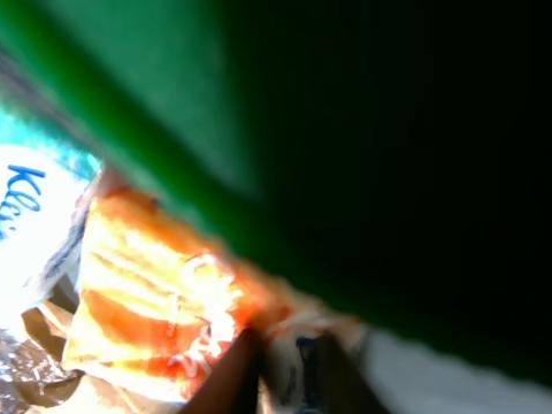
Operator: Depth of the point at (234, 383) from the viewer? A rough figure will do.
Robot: Approximately 7 cm
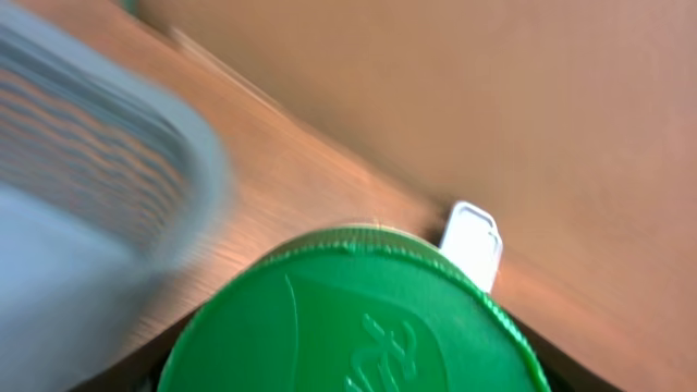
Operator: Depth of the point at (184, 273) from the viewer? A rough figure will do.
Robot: Approximately 45 cm
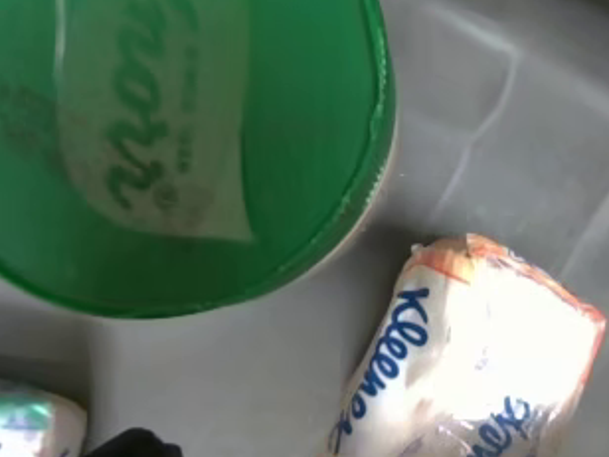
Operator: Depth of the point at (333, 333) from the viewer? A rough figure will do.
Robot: Approximately 17 cm
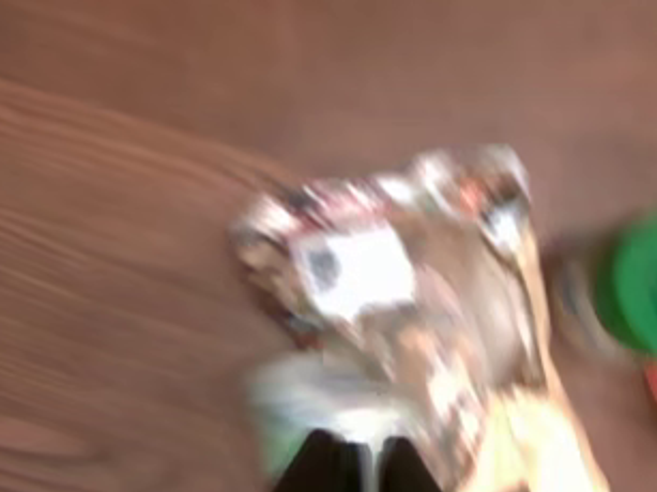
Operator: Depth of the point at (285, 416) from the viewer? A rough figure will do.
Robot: Approximately 34 cm
